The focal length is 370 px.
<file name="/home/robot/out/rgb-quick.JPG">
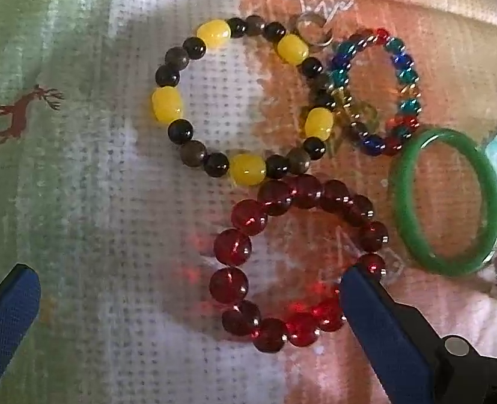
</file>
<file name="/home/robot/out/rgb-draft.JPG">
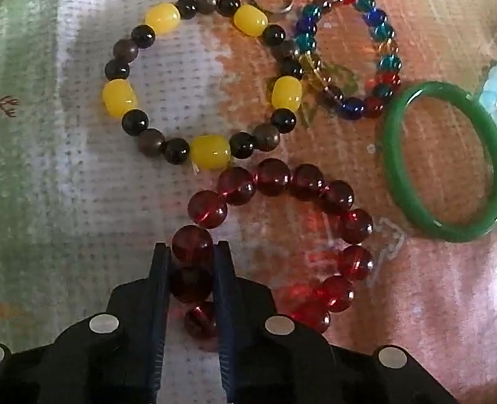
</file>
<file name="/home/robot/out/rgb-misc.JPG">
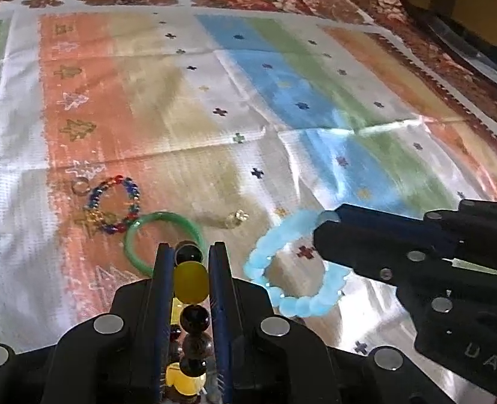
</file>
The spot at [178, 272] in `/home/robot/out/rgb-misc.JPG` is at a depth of 11 cm.
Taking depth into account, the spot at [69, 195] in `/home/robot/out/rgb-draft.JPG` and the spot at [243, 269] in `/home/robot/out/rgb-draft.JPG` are 7 cm apart.
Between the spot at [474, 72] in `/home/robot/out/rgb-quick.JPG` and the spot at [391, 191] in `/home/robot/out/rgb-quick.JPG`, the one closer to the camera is the spot at [391, 191] in `/home/robot/out/rgb-quick.JPG`.
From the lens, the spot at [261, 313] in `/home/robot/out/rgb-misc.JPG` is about 9 cm away.
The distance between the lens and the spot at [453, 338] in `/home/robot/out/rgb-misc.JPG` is 9 cm.
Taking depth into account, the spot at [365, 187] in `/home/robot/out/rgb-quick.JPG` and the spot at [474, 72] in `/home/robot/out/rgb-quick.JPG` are 12 cm apart.
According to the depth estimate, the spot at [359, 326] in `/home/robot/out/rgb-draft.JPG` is 13 cm from the camera.
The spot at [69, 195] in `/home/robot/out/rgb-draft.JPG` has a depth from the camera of 12 cm.
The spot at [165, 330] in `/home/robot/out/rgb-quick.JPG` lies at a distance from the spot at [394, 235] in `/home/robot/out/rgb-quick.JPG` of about 10 cm.
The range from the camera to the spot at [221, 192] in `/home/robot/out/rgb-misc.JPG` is 40 cm.
